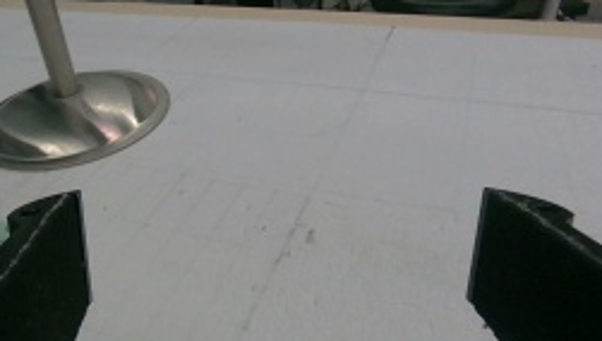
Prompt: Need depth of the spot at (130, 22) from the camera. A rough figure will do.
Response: 55cm

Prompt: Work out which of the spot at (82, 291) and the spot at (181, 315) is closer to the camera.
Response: The spot at (82, 291)

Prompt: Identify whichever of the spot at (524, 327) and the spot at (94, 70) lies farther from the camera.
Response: The spot at (94, 70)

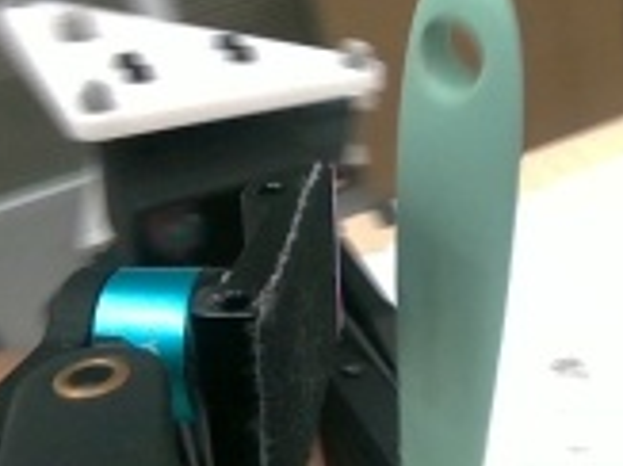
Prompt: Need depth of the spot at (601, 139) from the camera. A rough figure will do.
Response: 64cm

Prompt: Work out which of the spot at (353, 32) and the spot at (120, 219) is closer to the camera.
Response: The spot at (120, 219)

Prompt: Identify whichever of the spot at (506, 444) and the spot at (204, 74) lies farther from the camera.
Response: The spot at (506, 444)

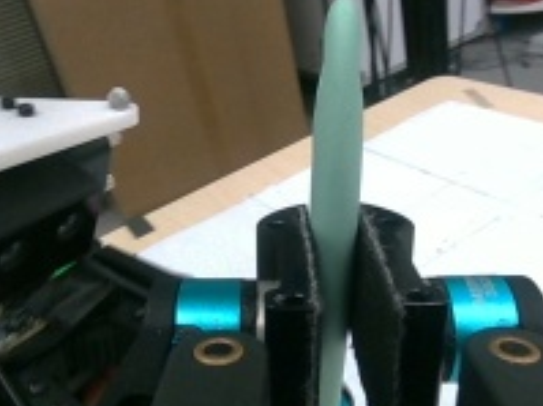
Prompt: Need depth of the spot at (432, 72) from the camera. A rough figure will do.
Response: 150cm

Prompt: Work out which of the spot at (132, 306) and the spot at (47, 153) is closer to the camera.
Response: The spot at (47, 153)

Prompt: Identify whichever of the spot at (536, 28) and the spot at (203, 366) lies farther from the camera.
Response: The spot at (536, 28)

